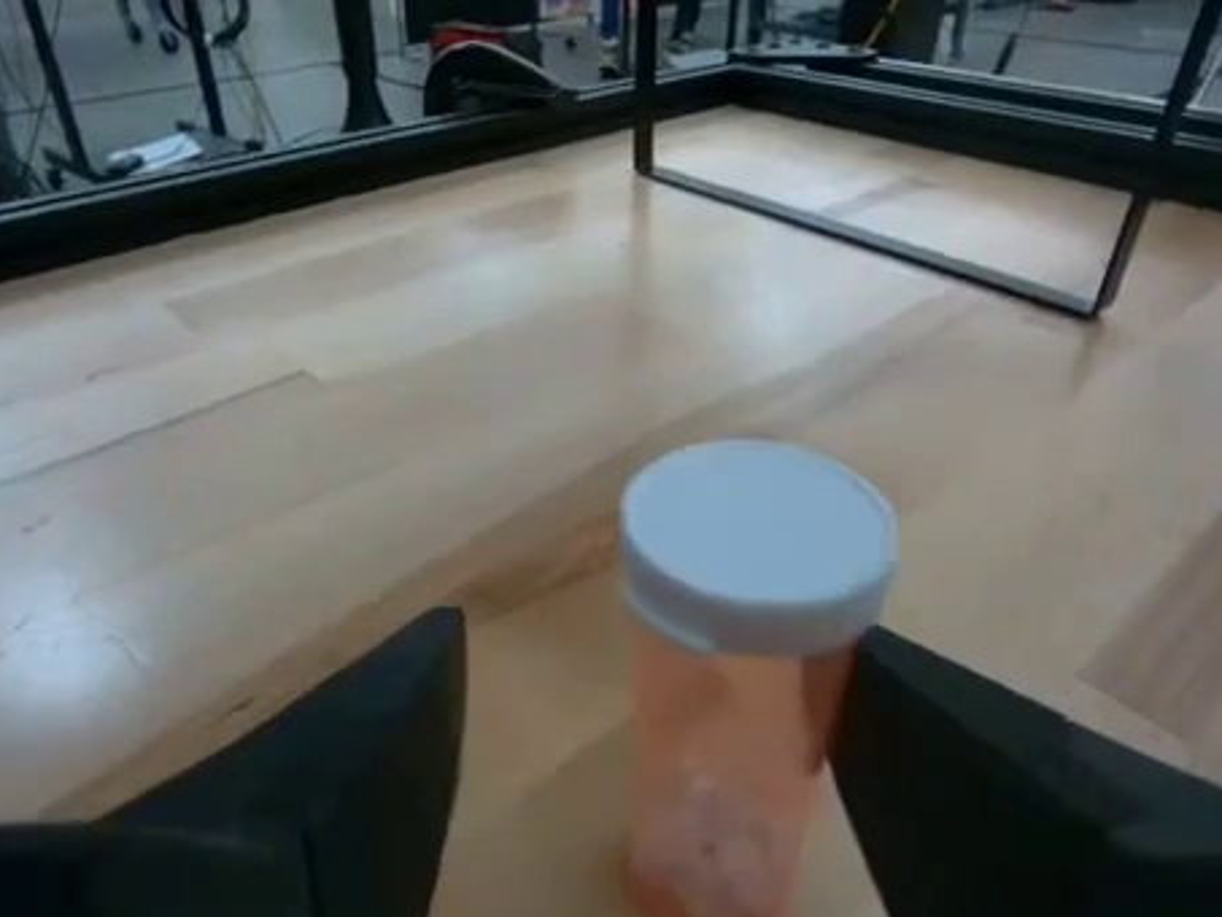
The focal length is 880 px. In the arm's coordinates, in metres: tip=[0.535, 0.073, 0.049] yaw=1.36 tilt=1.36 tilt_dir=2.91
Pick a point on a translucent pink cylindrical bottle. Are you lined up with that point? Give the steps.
Translucent pink cylindrical bottle: at (756, 527)
Going straight down, the gripper lands at: (644, 645)
Error right in the picture: about 0.007 m
Error up in the picture: about -0.014 m (as if seen from straight overhead; perspective puts the point's pixel above the landing spot)
Picture right, in the arm's axes = (cos(yaw), sin(yaw)) = (cos(1.36), sin(1.36)) = (0.209, 0.978)
Picture up, in the arm's axes = (-sin(yaw), cos(yaw)) = (-0.978, 0.209)
Move = error right * picture right + error up * picture up = 0.007 * (0.209, 0.978) + (-0.014) * (-0.978, 0.209) = (0.015, 0.004) m
Target = tip + move = (0.535, 0.073) + (0.015, 0.004) = (0.550, 0.077) m
Length of the move = sqrt(0.015^2 + 0.004^2) = 0.016 m
Lined up (within 0.02 m)? 0.016 < 0.02, so yes
